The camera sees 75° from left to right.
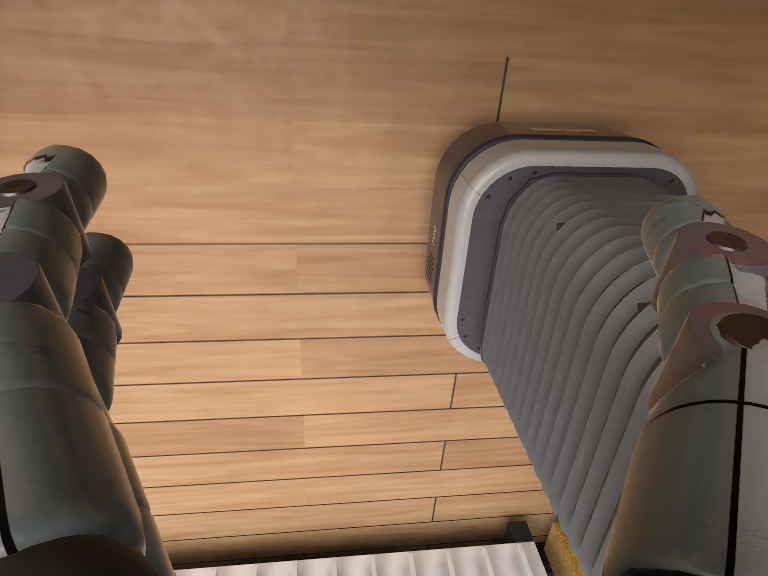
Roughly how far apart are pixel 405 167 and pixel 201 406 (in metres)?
0.876

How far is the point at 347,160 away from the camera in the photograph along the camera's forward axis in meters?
1.094

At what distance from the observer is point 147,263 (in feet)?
3.825

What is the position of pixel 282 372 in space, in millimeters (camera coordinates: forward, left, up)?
(1378, 280, -233)

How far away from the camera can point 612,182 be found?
0.886 metres

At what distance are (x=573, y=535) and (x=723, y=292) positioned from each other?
0.711 meters

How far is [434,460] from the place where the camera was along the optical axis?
5.375ft

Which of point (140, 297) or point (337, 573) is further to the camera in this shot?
point (337, 573)

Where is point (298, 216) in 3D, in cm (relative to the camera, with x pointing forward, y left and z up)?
(114.8, 19.7, 16.5)

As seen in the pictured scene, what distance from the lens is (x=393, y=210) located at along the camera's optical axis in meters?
1.167

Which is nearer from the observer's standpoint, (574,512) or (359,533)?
(574,512)

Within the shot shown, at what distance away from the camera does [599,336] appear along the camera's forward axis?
604 millimetres

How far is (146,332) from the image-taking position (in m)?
1.262

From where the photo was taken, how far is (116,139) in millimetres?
1018

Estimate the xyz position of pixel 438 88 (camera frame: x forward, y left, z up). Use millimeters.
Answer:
(1038, -113, 415)

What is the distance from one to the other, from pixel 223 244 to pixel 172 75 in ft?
1.209

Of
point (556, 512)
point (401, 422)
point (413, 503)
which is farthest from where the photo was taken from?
point (413, 503)

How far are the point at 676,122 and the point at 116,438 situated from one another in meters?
1.330

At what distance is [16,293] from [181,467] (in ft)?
5.436

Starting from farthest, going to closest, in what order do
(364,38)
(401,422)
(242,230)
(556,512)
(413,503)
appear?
(413,503), (401,422), (242,230), (364,38), (556,512)

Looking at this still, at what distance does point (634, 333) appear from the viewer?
55.6 centimetres

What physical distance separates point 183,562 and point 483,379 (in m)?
1.261

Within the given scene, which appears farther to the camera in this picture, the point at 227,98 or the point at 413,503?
the point at 413,503
